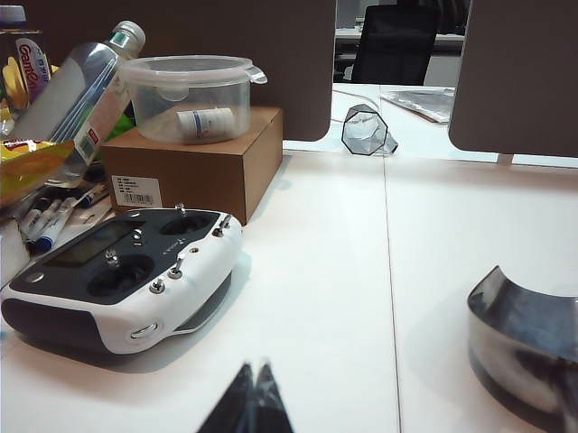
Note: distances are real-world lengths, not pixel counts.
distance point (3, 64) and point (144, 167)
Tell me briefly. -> About 209 millimetres, straight-line.
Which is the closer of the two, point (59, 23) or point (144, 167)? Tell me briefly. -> It's point (144, 167).
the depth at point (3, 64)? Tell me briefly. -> 480 millimetres or so.
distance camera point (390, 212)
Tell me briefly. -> Maybe 532 millimetres.
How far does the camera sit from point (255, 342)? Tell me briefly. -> The depth is 321 millimetres.
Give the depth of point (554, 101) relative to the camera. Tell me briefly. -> That's 620 millimetres.
